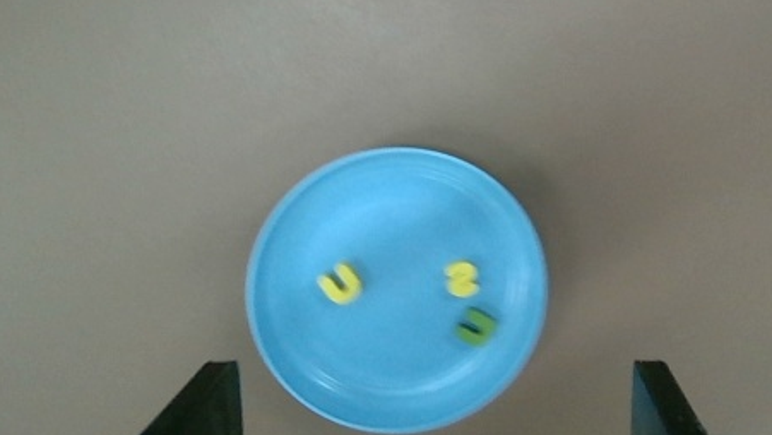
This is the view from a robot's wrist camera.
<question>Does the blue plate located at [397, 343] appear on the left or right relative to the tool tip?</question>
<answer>Left.</answer>
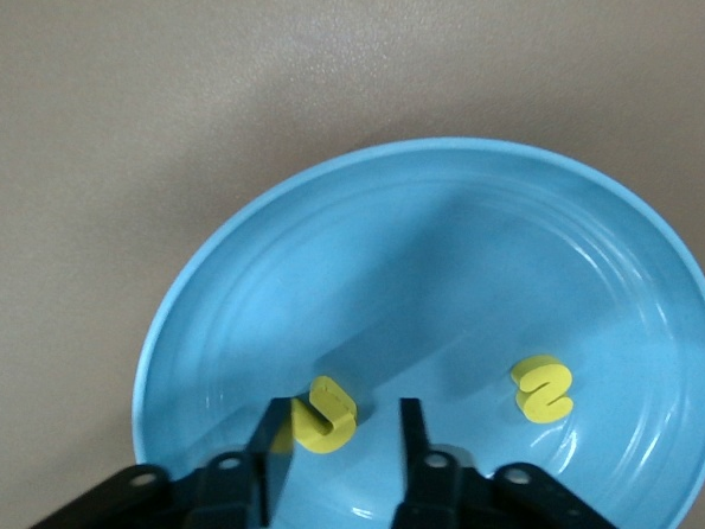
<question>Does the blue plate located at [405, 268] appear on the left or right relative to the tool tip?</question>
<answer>Right.</answer>
